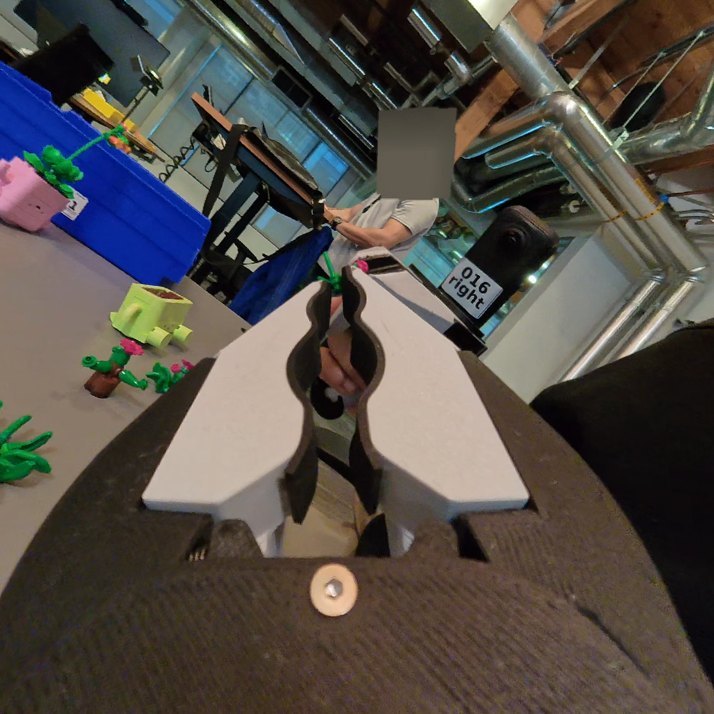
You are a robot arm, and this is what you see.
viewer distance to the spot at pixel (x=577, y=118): 224.8 centimetres
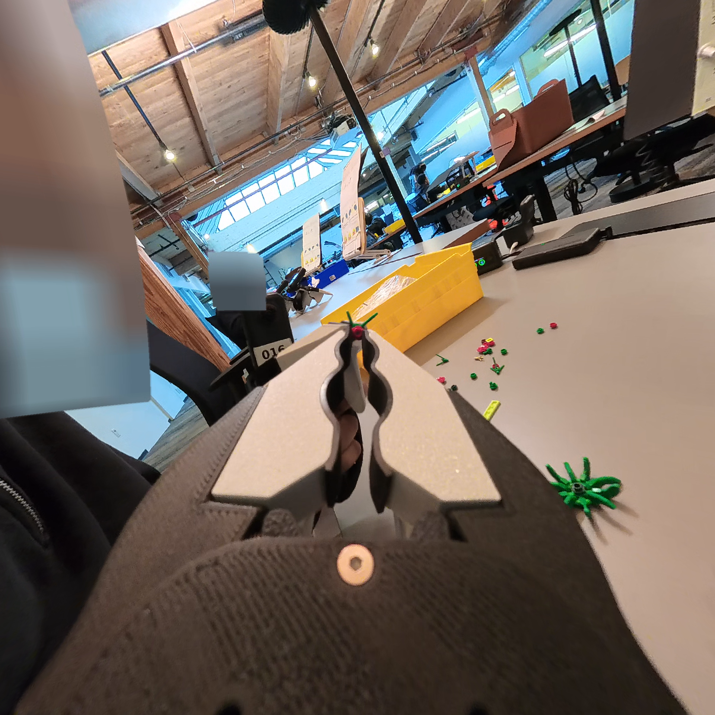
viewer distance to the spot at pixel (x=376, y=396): 10.6 centimetres
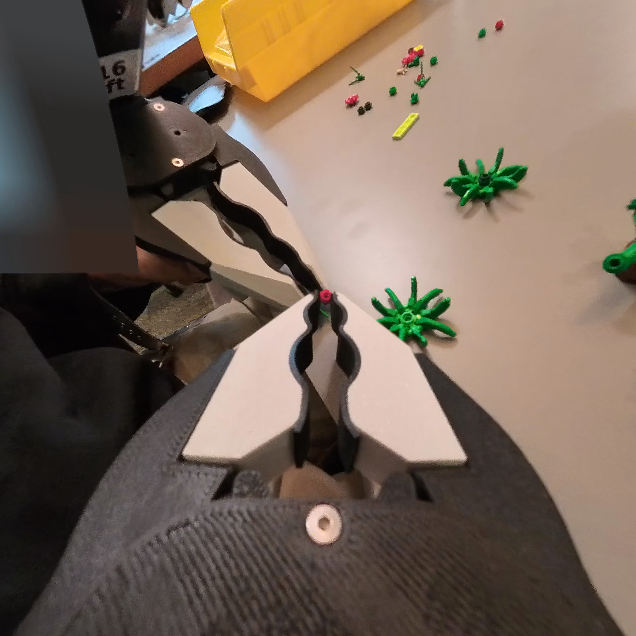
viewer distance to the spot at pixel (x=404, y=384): 8.1 centimetres
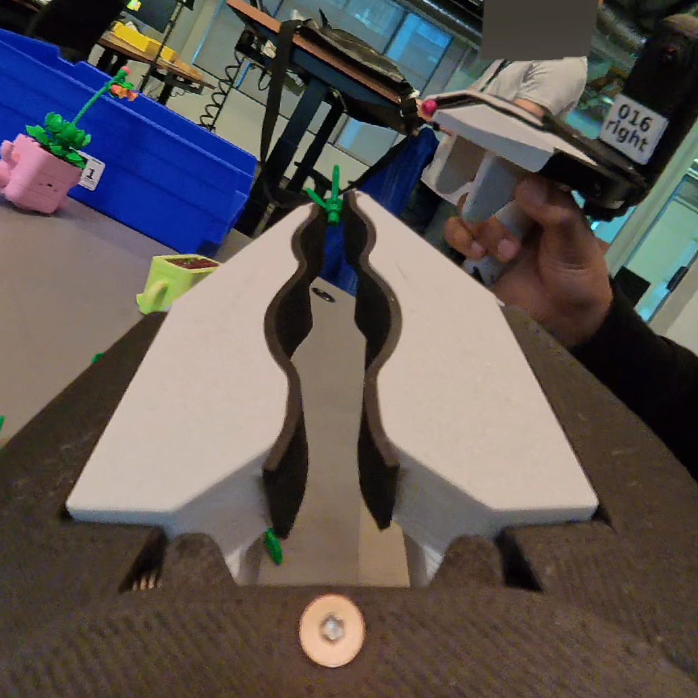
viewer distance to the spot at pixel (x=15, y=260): 35.2 centimetres
